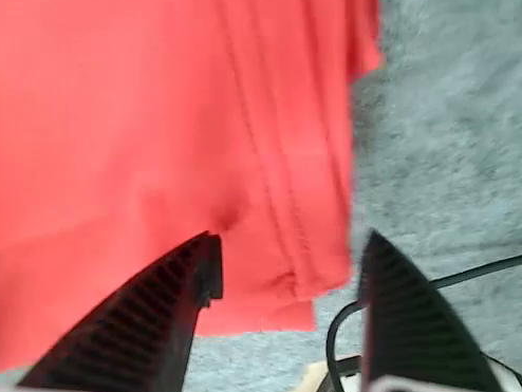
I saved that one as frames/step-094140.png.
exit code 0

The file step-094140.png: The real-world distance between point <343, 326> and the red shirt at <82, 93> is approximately 15 cm.
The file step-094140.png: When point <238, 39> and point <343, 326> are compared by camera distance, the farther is point <343, 326>.
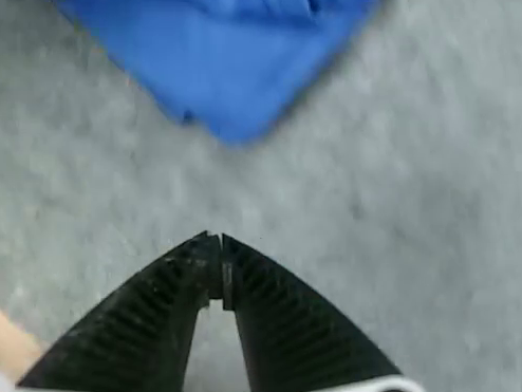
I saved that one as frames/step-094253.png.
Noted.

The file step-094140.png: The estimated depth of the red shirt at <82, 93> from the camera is 13 cm.
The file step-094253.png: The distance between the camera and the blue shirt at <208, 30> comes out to 21 cm.
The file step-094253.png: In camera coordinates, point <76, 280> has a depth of 23 cm.
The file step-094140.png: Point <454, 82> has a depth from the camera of 14 cm.
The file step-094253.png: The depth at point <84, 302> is 23 cm.
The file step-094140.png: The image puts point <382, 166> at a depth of 16 cm.
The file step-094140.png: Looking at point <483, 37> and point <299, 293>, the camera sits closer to point <483, 37>.
